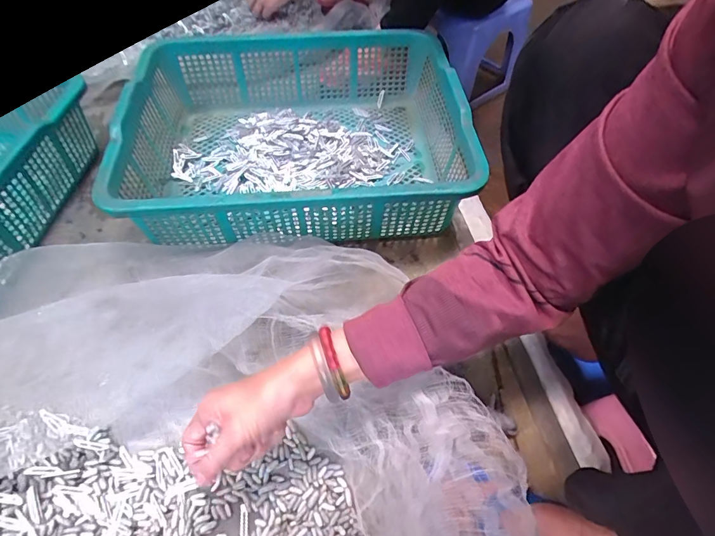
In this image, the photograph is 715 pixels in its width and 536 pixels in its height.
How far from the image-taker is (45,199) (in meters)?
0.56

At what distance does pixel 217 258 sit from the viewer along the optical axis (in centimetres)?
51.2

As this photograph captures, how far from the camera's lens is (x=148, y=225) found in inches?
20.22

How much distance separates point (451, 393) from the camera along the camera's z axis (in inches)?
14.53

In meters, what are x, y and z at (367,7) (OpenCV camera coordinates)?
(0.023, -0.577, 0.902)

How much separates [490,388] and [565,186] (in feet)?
0.92

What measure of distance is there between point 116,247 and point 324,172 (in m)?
0.31

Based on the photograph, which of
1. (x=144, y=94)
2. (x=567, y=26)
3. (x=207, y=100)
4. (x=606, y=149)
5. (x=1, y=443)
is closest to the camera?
(x=606, y=149)

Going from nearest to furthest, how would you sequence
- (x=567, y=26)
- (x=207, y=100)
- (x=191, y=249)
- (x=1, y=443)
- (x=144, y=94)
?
(x=567, y=26) → (x=1, y=443) → (x=191, y=249) → (x=144, y=94) → (x=207, y=100)

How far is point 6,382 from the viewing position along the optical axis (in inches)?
17.38

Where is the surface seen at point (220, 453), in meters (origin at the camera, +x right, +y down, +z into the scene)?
(-0.108, 0.146, 0.321)

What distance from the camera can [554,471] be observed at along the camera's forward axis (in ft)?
1.42

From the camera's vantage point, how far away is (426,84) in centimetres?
70.0

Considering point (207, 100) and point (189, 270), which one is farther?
point (207, 100)

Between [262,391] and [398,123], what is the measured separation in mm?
571

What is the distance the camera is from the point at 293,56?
2.291 ft

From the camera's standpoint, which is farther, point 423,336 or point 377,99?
point 377,99

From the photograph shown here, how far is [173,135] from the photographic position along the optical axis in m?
0.68

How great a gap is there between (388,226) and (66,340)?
40.2 centimetres

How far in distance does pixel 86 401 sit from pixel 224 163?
0.39 metres

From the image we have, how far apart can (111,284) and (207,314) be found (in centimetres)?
14.8

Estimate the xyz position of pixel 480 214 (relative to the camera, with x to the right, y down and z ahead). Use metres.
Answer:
(0.194, -0.084, 0.642)
